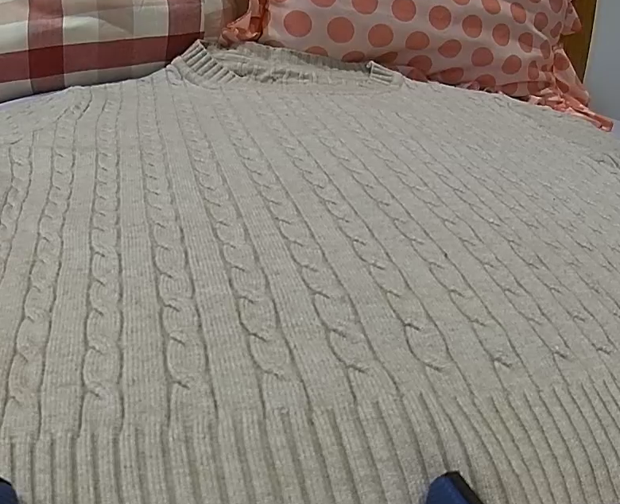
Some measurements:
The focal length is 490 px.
Okay, the spot at <362, 165> versus the spot at <292, 394>: which one's closer to the camera?
The spot at <292, 394>.

Okay, the spot at <373, 462> versus the spot at <74, 160>: which one's closer to the camera?
The spot at <373, 462>.

Okay, the spot at <497, 99> versus the spot at <574, 5>: which one's closer to the camera?
The spot at <497, 99>.

What distance separates the spot at <497, 99> from the spot at <63, 14>?
~0.43 m.

